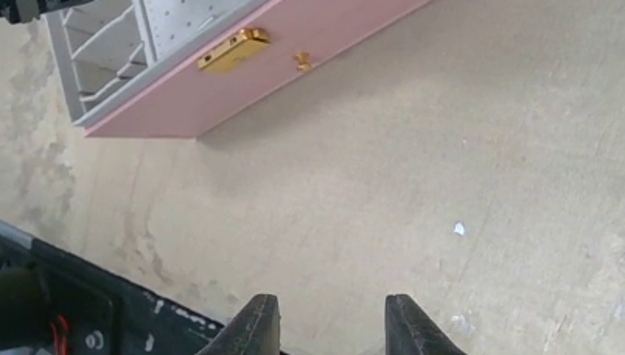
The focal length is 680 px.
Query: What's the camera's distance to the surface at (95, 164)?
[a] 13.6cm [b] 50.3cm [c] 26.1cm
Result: [b] 50.3cm
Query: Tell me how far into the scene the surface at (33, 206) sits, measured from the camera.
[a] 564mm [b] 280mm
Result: [a] 564mm
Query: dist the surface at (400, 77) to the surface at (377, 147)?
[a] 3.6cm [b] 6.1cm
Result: [a] 3.6cm
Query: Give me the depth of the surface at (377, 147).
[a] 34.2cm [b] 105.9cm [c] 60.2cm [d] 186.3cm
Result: [a] 34.2cm
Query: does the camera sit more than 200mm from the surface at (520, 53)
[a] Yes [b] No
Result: [a] Yes
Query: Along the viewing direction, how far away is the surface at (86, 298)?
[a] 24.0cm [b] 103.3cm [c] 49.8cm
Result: [c] 49.8cm
